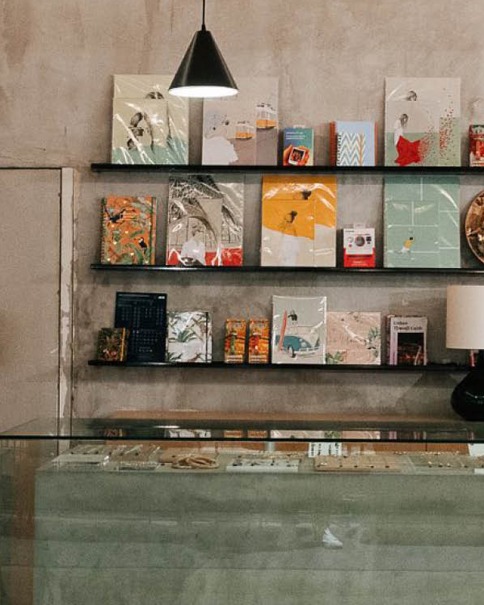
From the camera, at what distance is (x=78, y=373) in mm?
5086

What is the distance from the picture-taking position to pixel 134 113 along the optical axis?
507cm

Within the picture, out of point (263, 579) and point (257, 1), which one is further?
point (257, 1)

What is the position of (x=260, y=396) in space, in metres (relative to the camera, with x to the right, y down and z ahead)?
(0.10, 0.48, 5.02)

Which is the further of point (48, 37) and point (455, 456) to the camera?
point (48, 37)

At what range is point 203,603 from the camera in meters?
3.00

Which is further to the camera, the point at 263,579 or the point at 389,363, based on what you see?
the point at 389,363

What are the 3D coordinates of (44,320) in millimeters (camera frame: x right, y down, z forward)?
(-1013, 95, 5097)

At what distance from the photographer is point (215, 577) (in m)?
3.00

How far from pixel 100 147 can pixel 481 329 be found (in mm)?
2144

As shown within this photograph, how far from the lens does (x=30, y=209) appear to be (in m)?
5.12

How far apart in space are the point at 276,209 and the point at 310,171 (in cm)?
25

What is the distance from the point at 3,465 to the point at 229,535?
72 cm

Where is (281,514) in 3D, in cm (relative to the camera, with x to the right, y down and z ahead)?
(12, 66, 299)

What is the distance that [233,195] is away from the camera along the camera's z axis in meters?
5.04

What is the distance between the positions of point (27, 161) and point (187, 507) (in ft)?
8.77

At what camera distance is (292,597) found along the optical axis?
298 cm

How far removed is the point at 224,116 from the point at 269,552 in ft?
8.76

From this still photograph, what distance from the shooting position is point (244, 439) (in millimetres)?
2975

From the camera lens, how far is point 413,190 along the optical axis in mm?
4969

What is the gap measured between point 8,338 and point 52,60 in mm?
1434
